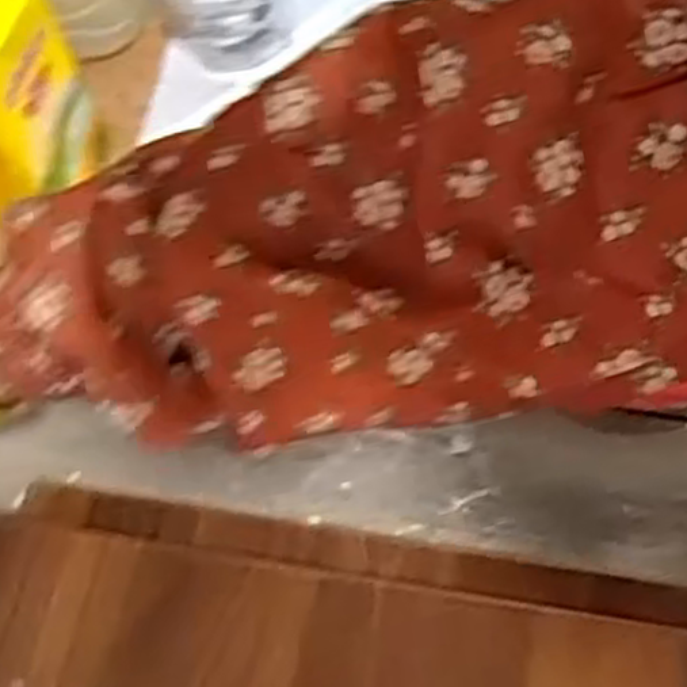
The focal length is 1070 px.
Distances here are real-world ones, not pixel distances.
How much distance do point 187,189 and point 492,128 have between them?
0.096 meters

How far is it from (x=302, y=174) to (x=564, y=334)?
8.6 cm

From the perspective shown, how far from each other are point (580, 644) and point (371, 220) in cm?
17.0

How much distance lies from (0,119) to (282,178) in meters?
0.184

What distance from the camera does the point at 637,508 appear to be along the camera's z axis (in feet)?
1.360

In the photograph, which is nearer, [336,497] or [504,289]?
[504,289]

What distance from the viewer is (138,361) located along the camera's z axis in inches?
13.01

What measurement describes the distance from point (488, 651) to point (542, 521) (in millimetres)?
64

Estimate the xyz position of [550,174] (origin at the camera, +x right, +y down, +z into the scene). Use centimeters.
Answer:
(5.1, -4.1, 25.9)

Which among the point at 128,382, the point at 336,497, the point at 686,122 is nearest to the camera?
the point at 686,122

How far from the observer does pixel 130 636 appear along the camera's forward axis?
38.1cm

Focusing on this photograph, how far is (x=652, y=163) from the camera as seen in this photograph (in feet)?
0.767

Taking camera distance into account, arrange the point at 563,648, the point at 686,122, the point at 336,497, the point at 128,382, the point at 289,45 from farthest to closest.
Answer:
1. the point at 289,45
2. the point at 336,497
3. the point at 563,648
4. the point at 128,382
5. the point at 686,122

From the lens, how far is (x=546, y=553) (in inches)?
16.06

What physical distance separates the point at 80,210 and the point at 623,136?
0.546 ft

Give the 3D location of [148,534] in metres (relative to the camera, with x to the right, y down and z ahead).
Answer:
(-0.072, 0.071, 0.408)

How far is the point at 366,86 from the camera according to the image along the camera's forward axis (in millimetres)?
296

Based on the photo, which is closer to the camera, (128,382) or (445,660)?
(128,382)

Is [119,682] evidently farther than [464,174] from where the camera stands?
Yes

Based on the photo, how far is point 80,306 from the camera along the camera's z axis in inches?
12.78

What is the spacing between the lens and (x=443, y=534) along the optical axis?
1.368 ft

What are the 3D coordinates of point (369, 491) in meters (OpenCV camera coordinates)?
(0.011, 0.059, 0.430)

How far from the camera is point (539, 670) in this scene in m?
0.365
